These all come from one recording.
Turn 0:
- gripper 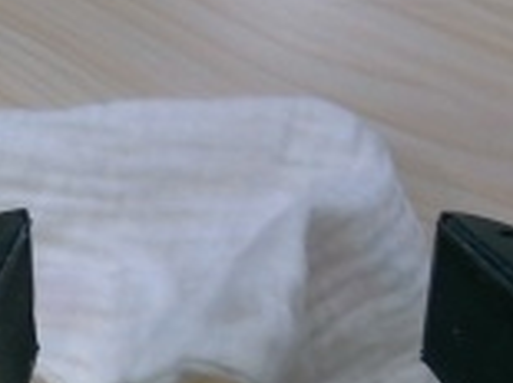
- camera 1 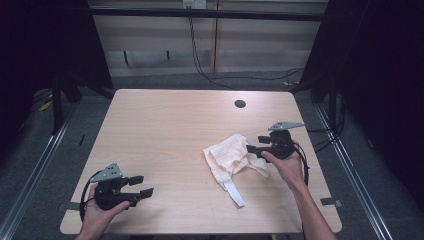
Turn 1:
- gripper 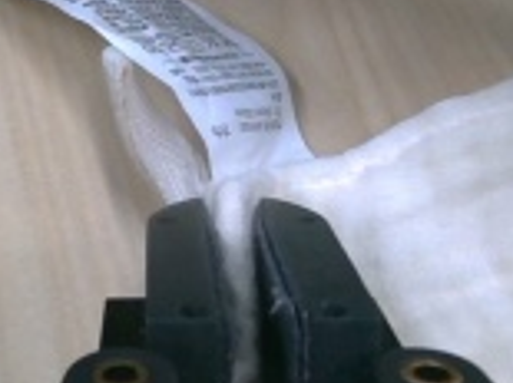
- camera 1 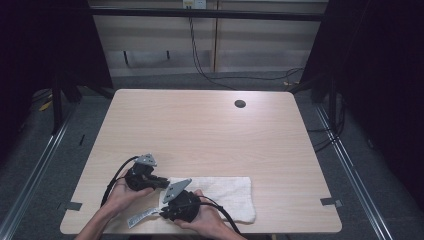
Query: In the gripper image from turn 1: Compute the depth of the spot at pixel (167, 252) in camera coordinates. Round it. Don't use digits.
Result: nine centimetres
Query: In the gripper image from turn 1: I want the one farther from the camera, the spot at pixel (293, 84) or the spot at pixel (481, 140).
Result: the spot at pixel (293, 84)
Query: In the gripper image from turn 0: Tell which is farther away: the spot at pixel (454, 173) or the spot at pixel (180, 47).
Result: the spot at pixel (180, 47)
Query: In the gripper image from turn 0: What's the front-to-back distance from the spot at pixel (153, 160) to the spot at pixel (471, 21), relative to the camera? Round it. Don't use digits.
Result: seven centimetres
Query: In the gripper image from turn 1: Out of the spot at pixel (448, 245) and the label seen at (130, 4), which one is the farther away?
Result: the label seen at (130, 4)
